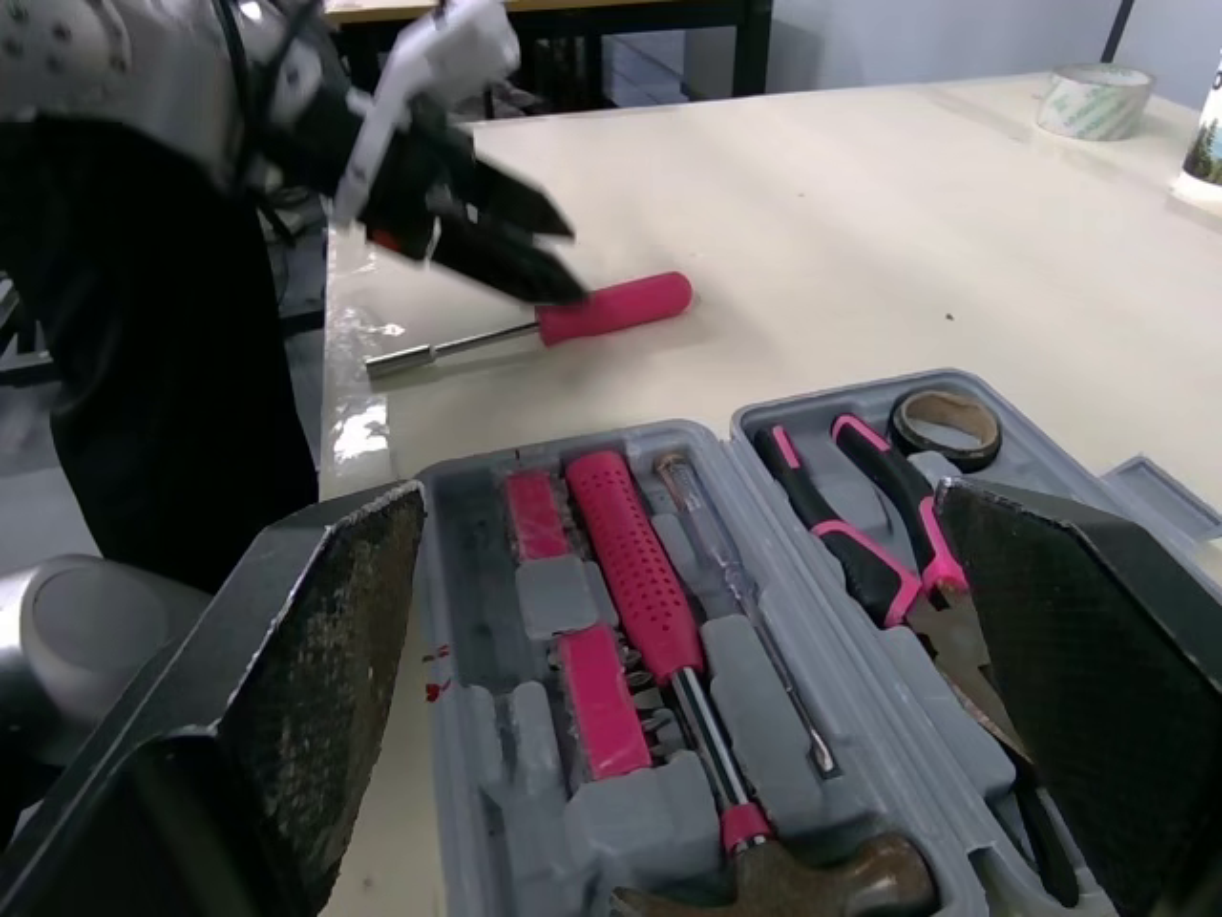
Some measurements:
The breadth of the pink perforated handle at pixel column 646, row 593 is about 21 mm.
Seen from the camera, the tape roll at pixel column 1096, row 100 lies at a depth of 631 mm.
